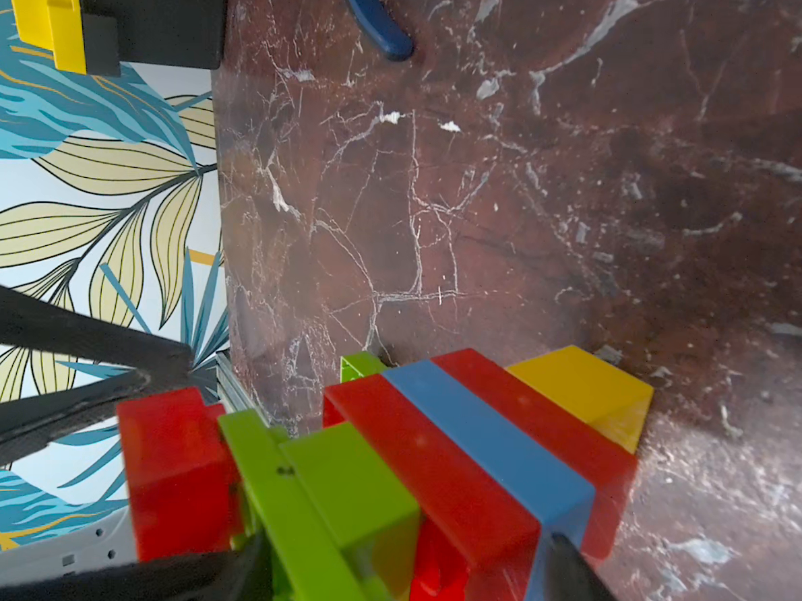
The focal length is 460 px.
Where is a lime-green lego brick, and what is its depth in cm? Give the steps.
Location: (369, 510)
Edges: (332, 536), (404, 488)
Size in pixels = √((404 - 332)² + (536 - 488)²) = 87 px
Actual size ≈ 1.8 cm
Depth = focal length · actual size / size in pixels = 460 · 1.8 / 87 = 9.5 cm
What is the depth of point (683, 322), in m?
0.143
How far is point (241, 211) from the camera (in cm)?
52.5
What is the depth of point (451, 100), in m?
0.218
